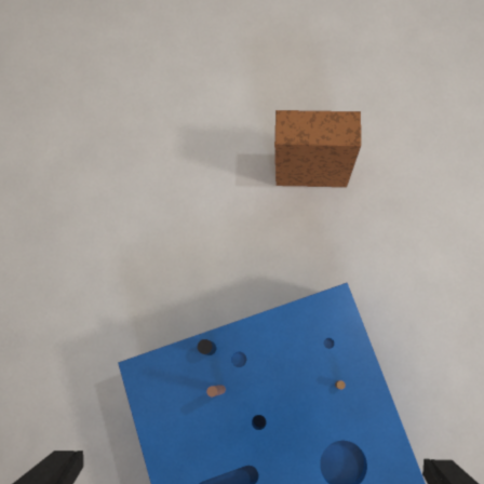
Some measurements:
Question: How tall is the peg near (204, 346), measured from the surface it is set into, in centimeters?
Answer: 2.3 centimetres.

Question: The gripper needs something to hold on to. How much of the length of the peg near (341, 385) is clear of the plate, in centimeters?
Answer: 1.3 centimetres.

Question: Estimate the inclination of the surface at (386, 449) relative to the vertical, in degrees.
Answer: 90°.

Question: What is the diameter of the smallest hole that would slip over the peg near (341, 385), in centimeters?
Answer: 0.6 centimetres.

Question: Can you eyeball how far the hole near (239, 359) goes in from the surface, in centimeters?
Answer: 0.5 centimetres.

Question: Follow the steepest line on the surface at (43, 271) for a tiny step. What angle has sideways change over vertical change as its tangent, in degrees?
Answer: 90°.

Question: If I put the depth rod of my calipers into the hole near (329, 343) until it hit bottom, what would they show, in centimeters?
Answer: 0.5 centimetres.

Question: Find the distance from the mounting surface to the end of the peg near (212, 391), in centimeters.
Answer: 4.8 centimetres.

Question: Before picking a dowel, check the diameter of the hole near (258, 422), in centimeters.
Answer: 1.0 centimetres.

